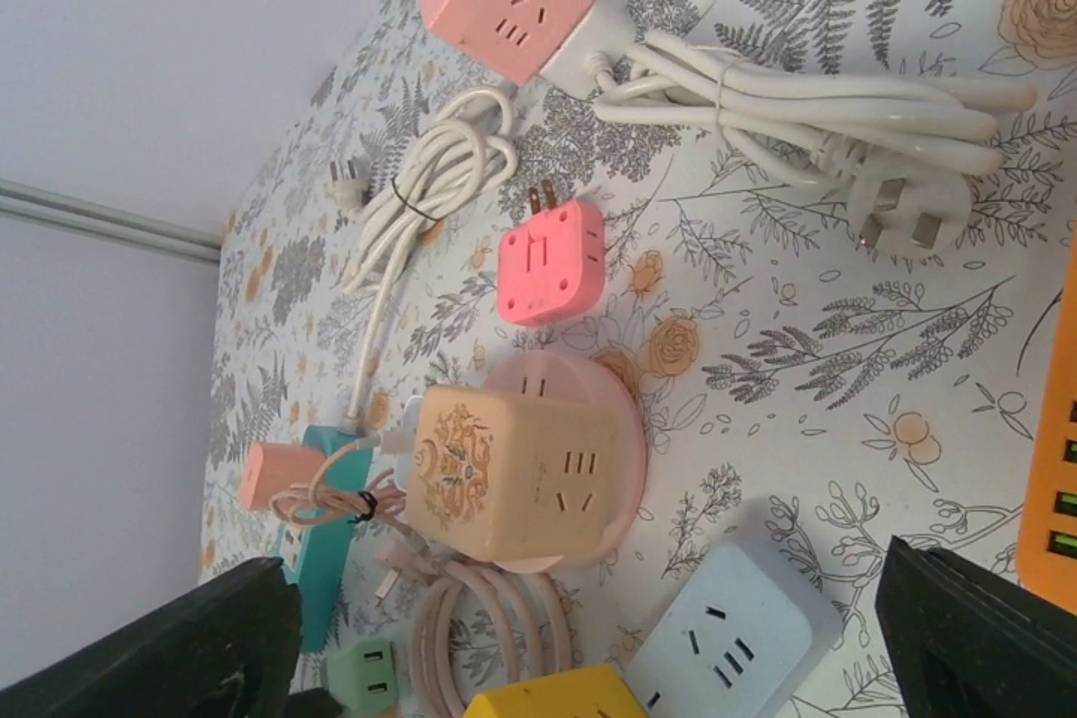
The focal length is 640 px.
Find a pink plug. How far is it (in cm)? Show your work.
Position in the image: (551, 262)
Edge pixels: (551, 208), (551, 322)
Apparent span = 322 - 208 = 114 px
Real span ~ 5.8 cm
Depth = focal length * real span / apparent span = 640 * 5.8 / 114 = 32.6 cm
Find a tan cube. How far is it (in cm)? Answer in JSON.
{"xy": [512, 477], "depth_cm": 21.3}
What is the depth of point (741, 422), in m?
0.25
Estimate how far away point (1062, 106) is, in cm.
18.9
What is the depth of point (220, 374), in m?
0.73
